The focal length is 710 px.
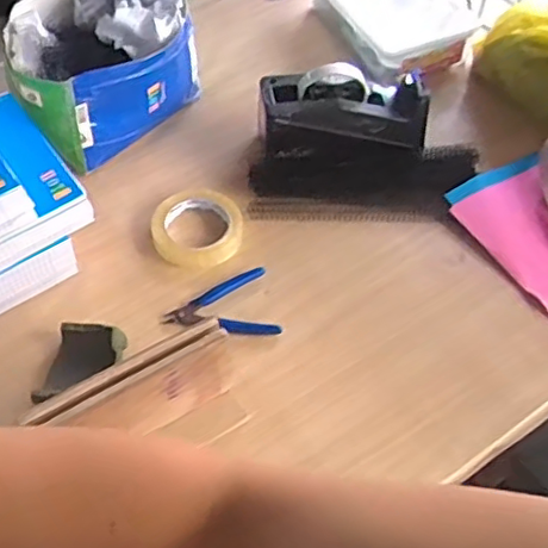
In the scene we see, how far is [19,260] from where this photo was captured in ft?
2.430

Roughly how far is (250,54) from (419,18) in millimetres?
260

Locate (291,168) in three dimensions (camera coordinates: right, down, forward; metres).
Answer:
(0.022, -0.149, 1.010)

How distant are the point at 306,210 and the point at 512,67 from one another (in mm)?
361

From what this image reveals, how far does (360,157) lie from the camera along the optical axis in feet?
3.059

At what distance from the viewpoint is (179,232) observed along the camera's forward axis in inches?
33.56

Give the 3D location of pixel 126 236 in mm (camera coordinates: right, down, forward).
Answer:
(-181, -46, 854)

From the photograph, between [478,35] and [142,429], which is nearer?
[142,429]

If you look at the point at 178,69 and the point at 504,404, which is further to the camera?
the point at 178,69

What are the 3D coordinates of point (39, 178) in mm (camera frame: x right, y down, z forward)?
(-255, -104, 745)

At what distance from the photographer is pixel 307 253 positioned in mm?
848

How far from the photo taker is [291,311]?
0.802 metres

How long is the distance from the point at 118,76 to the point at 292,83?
0.224 meters

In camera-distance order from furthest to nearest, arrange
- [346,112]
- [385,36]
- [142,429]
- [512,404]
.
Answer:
[385,36]
[346,112]
[512,404]
[142,429]

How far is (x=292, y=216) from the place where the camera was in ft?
2.915

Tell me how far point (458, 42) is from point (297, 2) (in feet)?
0.983

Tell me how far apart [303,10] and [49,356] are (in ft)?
2.422

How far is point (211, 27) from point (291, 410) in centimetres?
73.5

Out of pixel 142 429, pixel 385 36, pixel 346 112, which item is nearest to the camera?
pixel 142 429

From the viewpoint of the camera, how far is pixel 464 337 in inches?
32.83

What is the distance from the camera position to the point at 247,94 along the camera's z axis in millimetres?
999

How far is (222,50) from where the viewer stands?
1.170m
